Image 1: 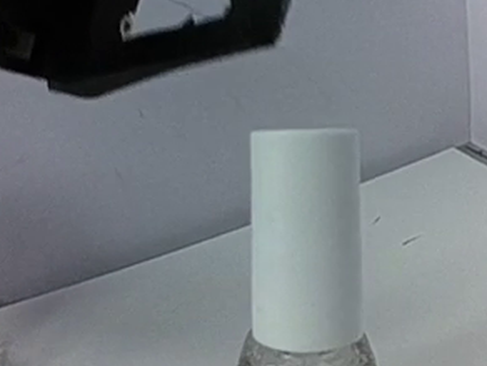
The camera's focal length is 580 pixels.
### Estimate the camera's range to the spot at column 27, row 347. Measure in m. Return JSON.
{"value_m": 0.614}

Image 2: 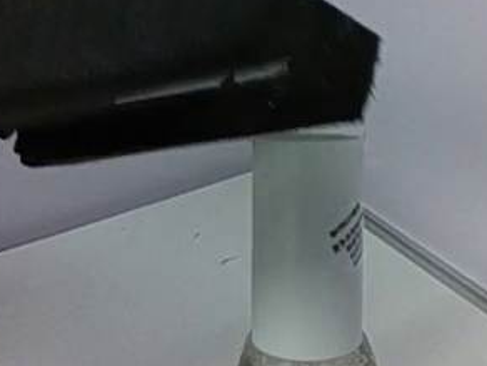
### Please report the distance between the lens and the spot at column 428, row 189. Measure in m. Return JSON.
{"value_m": 0.713}

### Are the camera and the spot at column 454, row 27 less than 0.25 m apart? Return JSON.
{"value": false}

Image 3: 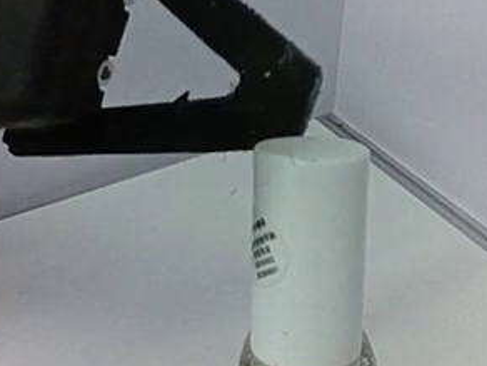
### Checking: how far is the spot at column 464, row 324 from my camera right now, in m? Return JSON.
{"value_m": 0.557}

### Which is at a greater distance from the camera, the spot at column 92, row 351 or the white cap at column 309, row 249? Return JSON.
{"value": "spot at column 92, row 351"}

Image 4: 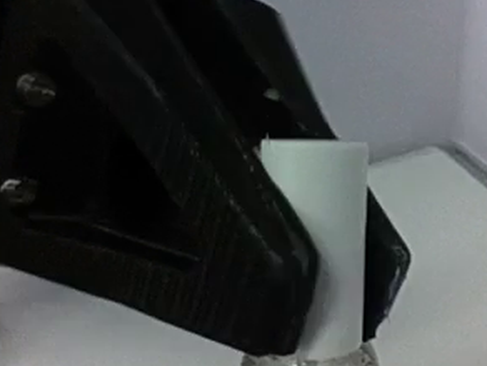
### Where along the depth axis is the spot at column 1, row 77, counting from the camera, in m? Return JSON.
{"value_m": 0.105}

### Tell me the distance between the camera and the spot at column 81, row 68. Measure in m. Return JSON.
{"value_m": 0.095}

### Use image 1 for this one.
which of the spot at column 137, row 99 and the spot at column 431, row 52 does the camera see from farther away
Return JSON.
{"value": "spot at column 431, row 52"}

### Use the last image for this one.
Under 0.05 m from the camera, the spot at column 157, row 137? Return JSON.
{"value": false}

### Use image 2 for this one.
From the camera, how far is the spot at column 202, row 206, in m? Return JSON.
{"value_m": 0.801}

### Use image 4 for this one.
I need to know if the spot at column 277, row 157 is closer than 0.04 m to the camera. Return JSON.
{"value": false}

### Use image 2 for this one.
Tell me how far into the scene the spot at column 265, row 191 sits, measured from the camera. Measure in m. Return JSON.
{"value_m": 0.079}

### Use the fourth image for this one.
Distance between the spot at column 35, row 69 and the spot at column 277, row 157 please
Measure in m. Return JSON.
{"value_m": 0.051}

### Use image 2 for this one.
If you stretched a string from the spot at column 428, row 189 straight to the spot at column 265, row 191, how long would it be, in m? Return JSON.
{"value_m": 0.675}

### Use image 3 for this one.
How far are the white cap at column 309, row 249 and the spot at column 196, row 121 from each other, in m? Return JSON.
{"value_m": 0.049}

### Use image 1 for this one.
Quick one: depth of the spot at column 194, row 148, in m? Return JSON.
{"value_m": 0.732}

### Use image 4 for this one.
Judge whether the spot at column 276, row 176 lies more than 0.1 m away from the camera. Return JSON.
{"value": false}

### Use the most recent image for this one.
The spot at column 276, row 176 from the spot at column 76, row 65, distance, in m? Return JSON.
{"value_m": 0.041}

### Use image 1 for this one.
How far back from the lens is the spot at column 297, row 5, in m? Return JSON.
{"value_m": 0.700}

